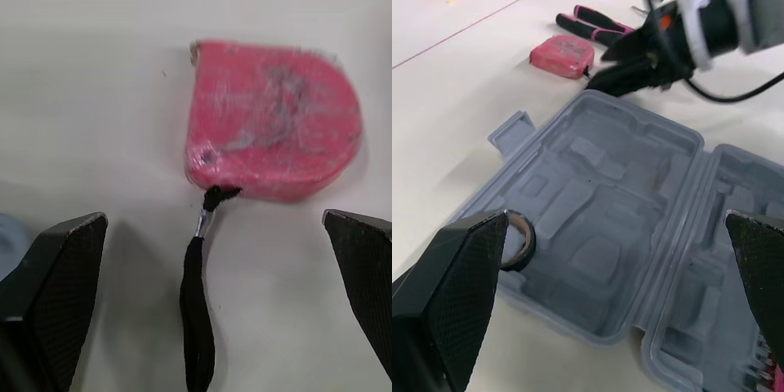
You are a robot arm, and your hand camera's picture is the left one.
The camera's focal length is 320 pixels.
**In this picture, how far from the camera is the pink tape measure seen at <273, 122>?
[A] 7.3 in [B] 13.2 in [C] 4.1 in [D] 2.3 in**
C

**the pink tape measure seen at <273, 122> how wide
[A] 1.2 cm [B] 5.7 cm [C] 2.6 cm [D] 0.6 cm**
B

